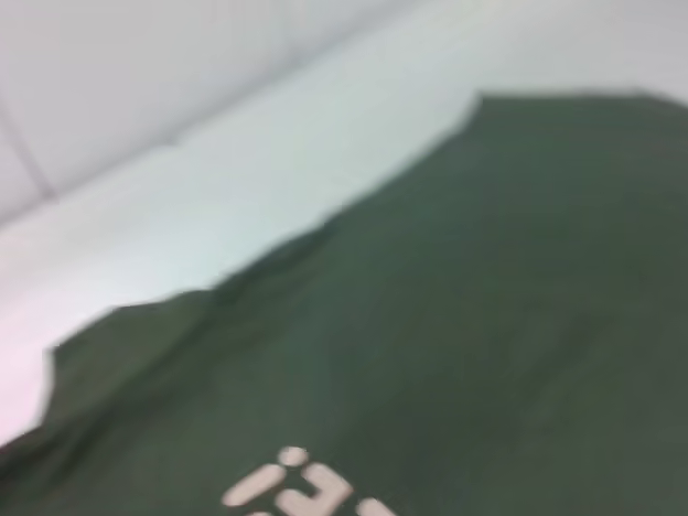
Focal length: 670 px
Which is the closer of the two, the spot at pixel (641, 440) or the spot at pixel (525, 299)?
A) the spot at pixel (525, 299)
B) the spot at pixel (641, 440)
B)
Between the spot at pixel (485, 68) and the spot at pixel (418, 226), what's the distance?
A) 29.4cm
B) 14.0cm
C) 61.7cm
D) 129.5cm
A)
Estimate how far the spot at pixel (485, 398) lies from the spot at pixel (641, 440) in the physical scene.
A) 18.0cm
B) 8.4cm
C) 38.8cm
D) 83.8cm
B)
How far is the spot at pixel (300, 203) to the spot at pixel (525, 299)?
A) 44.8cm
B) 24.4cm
B)
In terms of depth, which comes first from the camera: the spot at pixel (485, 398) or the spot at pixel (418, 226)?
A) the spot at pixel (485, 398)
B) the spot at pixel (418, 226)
A)
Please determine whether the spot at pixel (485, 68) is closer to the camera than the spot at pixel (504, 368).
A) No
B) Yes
A)
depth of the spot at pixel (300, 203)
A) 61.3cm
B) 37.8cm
A)
